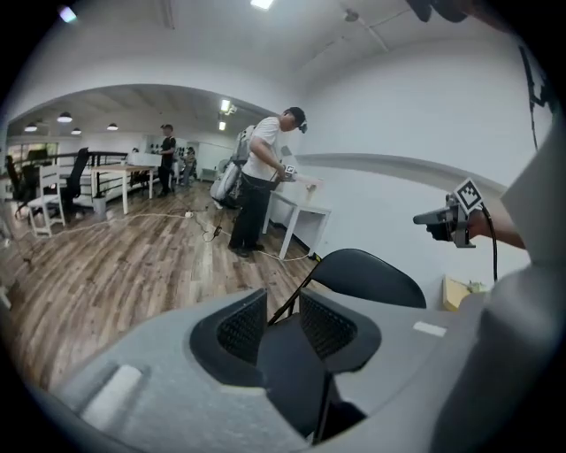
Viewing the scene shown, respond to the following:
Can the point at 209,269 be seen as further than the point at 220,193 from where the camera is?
No

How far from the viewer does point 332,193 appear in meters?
1.810

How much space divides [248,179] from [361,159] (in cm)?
137.0

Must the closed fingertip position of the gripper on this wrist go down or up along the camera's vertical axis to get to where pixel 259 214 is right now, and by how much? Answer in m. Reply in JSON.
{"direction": "up", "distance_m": 0.173}

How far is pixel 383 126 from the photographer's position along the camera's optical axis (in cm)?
104.4

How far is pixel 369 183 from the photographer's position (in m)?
1.340

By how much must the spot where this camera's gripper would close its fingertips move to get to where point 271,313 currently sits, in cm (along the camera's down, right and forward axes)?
(65.6, -9.5, 83.9)

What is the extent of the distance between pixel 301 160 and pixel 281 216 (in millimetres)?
1218

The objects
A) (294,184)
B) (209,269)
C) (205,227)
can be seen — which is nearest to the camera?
(209,269)

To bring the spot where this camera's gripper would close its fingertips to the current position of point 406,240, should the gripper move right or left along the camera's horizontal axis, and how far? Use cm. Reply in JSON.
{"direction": "right", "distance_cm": 115.1}

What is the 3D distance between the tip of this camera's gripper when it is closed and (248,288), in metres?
1.197

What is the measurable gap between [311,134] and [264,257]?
7.095 ft

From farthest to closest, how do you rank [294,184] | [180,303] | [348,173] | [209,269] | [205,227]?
[294,184] → [205,227] → [348,173] → [209,269] → [180,303]

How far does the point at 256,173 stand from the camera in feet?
4.065

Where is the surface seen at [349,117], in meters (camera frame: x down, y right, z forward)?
(-1.449, 0.898, 1.393)

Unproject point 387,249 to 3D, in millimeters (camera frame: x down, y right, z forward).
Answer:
(253, 1057, 1132)

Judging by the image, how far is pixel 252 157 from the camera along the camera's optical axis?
1.192 metres

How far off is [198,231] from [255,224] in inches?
38.40

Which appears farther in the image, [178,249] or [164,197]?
[164,197]

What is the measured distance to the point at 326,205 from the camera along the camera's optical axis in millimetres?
1883

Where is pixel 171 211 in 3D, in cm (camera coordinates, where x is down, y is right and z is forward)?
(-27.1, -217.1, 214.6)

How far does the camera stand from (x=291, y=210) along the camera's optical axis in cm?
271.7

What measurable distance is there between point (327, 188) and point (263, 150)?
1.201 m

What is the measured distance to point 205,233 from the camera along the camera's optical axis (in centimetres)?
183.4

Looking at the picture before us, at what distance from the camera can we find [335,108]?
62.05 inches

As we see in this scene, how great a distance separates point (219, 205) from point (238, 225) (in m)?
1.896
